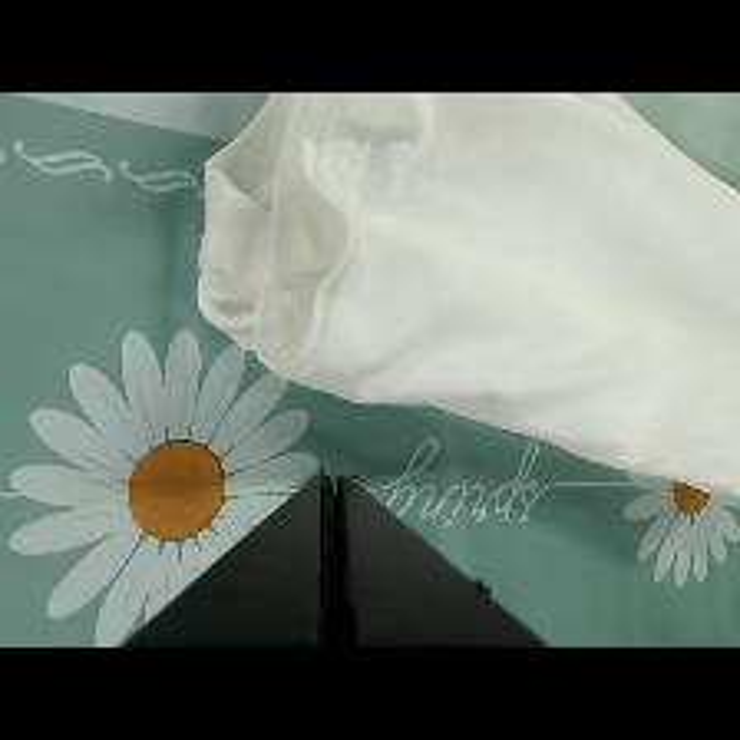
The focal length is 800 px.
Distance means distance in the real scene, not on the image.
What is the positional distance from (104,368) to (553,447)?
0.752ft

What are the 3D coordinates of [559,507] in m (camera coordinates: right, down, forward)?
(0.110, 0.064, 0.407)

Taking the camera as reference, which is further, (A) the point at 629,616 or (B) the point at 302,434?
(A) the point at 629,616

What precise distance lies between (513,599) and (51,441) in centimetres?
23.8

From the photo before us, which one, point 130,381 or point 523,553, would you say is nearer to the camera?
point 130,381

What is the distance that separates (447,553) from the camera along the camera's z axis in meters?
0.369

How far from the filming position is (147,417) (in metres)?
0.289

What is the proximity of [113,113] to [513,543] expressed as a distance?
0.867ft

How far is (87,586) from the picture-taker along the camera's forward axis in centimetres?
28.1

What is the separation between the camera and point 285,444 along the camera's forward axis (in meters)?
0.320

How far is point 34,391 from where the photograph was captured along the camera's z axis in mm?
268

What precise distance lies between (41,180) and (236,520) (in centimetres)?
14.2

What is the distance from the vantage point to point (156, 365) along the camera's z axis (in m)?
0.289

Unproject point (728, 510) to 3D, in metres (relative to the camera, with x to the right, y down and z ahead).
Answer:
(0.234, 0.078, 0.485)

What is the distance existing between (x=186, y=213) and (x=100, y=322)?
2.02 inches

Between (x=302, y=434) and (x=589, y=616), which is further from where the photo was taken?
(x=589, y=616)

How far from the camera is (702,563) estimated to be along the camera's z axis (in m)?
0.474

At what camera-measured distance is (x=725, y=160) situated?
1.514 feet

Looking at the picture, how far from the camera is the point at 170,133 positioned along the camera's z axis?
28.7 cm

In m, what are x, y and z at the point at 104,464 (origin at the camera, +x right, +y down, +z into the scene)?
(-0.085, 0.029, 0.281)

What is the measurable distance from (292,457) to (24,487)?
0.102 m
